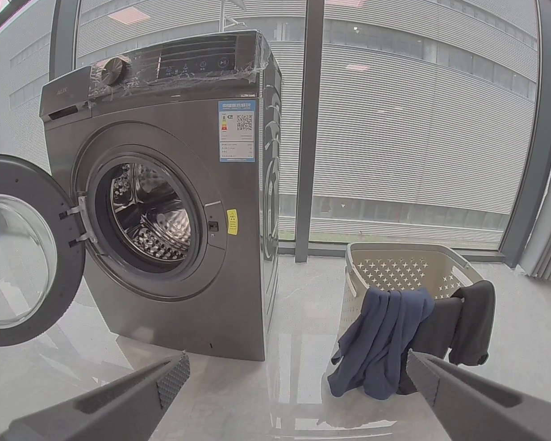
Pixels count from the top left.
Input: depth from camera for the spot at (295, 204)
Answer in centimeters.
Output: Roughly 122.5 cm from the viewpoint.
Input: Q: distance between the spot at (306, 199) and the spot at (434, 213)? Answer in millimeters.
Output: That's roughly 808 mm.
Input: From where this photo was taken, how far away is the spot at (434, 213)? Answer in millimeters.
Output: Estimated at 1202 mm.
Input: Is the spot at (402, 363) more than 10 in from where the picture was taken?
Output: yes
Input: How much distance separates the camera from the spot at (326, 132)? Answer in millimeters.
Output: 1114 mm.
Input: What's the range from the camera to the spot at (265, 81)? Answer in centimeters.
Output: Close to 39.7 cm.
